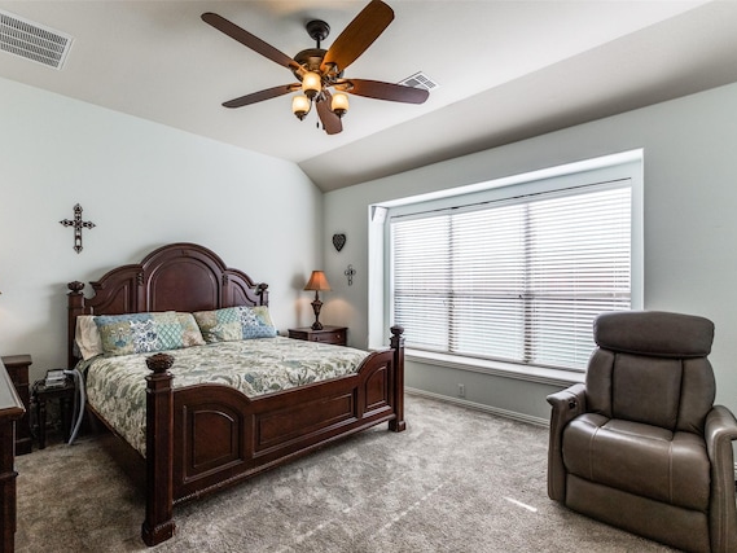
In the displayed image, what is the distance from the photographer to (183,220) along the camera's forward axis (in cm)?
424

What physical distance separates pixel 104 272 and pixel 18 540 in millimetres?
2378

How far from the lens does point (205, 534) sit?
2000 mm

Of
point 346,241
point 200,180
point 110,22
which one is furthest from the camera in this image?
point 346,241

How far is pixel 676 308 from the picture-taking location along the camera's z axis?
284cm

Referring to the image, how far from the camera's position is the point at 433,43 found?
262 centimetres

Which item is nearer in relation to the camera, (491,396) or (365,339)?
(491,396)

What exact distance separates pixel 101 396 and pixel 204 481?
1.16m

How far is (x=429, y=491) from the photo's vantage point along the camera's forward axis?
7.99 ft

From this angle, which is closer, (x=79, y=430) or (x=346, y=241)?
(x=79, y=430)

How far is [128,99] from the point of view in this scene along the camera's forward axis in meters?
3.48

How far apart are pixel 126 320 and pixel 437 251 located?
3404 millimetres

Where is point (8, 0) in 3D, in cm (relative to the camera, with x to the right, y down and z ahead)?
(-215, -165, 225)

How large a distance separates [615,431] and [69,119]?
4917 millimetres

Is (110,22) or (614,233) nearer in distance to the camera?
(110,22)

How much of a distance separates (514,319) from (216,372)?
301 centimetres

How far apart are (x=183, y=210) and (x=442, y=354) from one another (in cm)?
344

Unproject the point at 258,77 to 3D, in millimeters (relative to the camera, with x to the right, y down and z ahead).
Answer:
(-880, -1592, 3044)

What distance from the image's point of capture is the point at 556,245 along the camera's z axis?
382cm

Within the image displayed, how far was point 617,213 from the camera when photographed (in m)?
3.44

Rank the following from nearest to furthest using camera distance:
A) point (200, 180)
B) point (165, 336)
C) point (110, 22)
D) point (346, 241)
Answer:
point (110, 22), point (165, 336), point (200, 180), point (346, 241)

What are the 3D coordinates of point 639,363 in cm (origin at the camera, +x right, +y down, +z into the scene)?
(175, 56, 251)

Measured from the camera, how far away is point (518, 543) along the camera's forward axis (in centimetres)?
196
